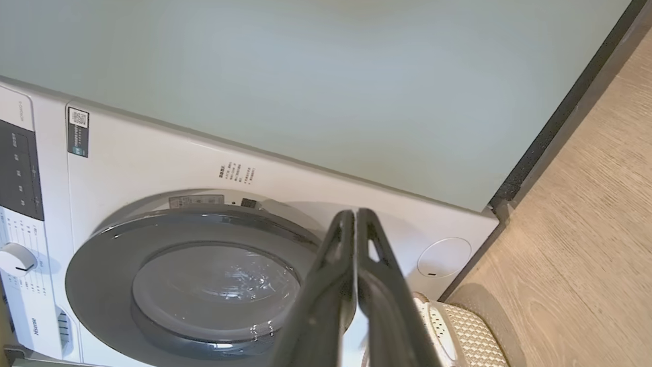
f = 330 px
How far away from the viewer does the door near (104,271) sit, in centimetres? 53.3 cm.
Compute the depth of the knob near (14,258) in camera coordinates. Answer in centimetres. 52.6 cm.
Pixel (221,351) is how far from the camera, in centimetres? 69.2 cm.
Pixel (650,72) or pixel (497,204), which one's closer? Pixel (650,72).
